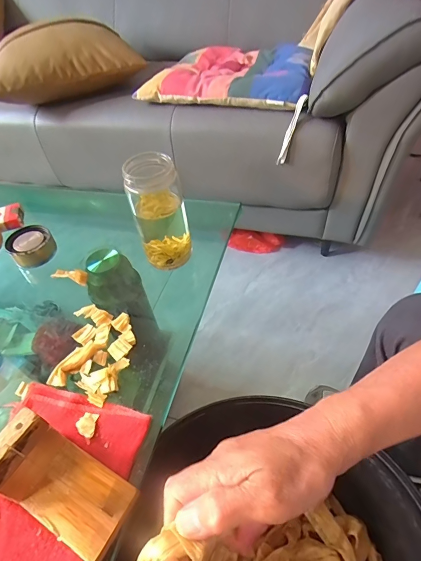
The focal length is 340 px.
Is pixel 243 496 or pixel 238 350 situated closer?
pixel 243 496

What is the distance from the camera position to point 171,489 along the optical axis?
24.3 centimetres

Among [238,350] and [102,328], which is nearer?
[102,328]

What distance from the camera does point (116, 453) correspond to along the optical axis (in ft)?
1.11

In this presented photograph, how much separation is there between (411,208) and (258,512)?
1446 mm

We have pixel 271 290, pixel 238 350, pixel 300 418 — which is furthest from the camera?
pixel 271 290

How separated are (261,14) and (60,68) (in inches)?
23.27

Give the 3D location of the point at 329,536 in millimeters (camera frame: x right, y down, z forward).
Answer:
(142, 306, 412)

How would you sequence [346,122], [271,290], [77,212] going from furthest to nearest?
[77,212] > [271,290] > [346,122]

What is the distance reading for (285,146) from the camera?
784mm

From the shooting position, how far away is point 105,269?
0.54 meters

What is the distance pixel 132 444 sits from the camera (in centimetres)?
34.2

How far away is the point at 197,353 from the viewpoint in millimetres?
874

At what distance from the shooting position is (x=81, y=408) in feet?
1.22

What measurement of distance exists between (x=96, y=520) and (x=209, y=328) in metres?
0.67

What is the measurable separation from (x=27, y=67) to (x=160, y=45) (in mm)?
578

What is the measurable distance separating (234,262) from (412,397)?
0.85 m

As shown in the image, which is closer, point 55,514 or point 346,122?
point 55,514

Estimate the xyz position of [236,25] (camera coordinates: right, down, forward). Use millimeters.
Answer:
(80, -789, 1064)

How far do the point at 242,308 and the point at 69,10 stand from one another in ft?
4.06

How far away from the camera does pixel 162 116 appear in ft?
2.80

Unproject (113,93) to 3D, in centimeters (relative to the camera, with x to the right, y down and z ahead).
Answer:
(-25.2, -48.5, 89.6)

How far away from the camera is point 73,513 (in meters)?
0.30
